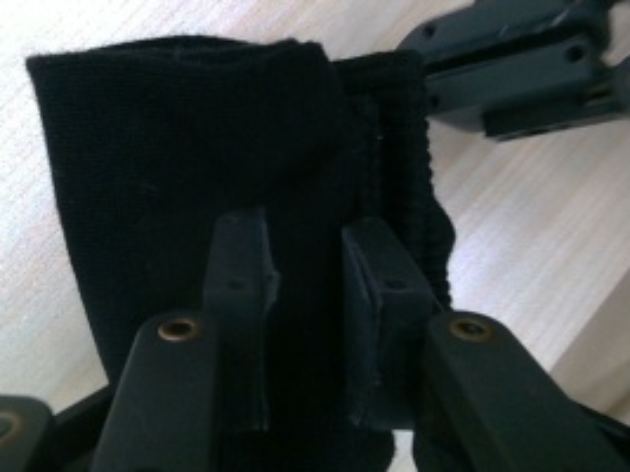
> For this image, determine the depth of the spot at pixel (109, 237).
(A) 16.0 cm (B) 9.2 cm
(B)
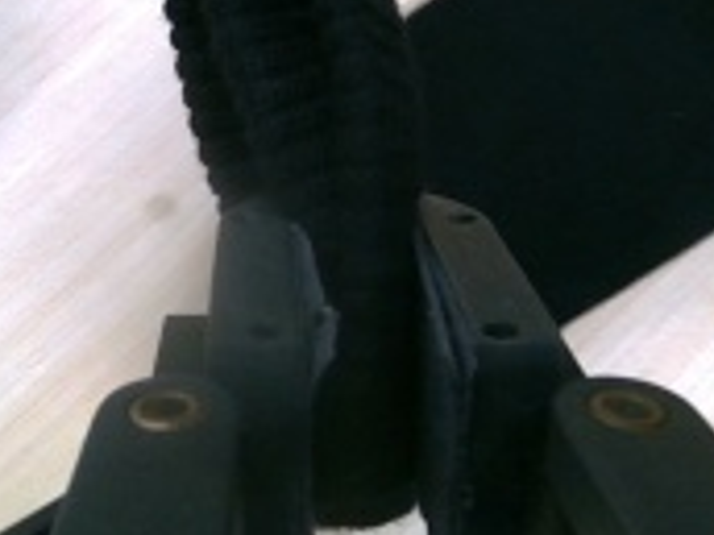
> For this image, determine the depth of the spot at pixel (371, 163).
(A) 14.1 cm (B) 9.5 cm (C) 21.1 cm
(B)
